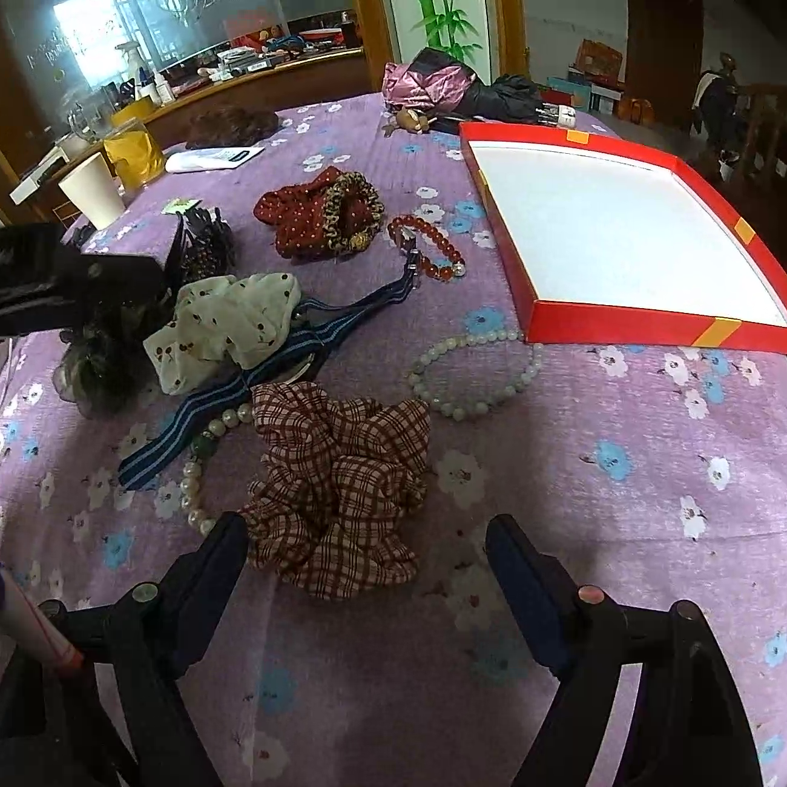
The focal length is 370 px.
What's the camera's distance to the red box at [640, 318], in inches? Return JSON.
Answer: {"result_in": 5.8}
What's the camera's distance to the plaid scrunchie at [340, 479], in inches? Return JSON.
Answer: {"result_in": 5.2}
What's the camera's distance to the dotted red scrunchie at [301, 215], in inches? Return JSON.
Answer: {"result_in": 8.5}
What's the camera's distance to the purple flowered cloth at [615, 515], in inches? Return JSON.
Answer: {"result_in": 5.2}
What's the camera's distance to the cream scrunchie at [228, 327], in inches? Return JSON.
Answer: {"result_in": 7.0}
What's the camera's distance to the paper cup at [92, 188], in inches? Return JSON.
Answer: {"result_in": 12.8}
